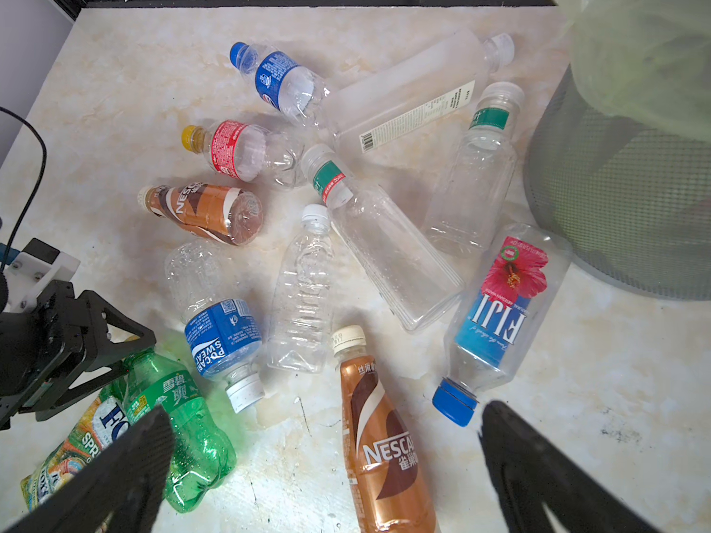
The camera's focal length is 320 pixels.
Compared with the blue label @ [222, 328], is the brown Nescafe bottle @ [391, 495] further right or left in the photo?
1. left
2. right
2
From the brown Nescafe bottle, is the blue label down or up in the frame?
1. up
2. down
1
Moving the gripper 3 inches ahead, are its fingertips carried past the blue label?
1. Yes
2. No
2
